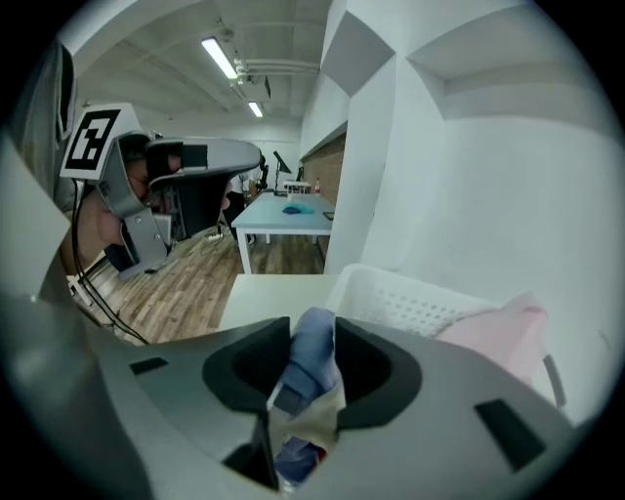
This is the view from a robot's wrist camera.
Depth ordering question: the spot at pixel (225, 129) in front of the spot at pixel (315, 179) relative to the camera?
No.
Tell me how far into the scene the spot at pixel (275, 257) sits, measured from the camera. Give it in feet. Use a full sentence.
Measured from the camera, the spot at pixel (275, 257) is 6.0 feet away.
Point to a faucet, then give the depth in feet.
I can't spot any faucet.
